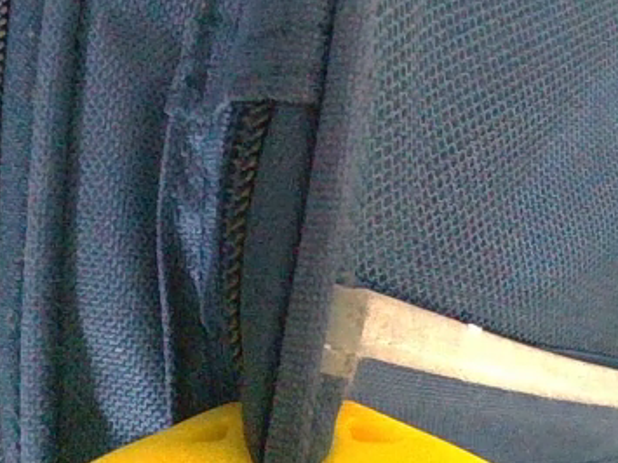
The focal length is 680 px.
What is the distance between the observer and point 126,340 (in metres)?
0.094

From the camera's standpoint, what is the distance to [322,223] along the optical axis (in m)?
0.071

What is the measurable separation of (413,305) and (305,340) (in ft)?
0.103

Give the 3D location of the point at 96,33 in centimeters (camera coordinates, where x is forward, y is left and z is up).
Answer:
(8.7, 2.8, 2.6)

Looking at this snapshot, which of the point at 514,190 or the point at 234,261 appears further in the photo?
the point at 514,190

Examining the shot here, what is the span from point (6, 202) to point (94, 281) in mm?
16

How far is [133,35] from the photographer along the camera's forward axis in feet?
0.286

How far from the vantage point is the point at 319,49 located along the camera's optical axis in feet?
0.229

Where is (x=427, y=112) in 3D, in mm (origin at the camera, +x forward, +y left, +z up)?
(92, -16, 16)

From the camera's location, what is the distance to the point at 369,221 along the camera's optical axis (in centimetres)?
8.9

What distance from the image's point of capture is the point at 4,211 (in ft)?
0.298

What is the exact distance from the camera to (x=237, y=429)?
8.2 cm

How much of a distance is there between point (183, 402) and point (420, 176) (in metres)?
0.045

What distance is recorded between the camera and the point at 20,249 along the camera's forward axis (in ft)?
0.301

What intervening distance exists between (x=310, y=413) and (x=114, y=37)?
0.053 m

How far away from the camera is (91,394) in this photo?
3.78 inches

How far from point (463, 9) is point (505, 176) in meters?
0.027

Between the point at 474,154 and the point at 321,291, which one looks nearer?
the point at 321,291

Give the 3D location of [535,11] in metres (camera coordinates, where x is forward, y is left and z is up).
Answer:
(0.107, -0.035, 0.034)

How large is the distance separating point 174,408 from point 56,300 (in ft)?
0.073
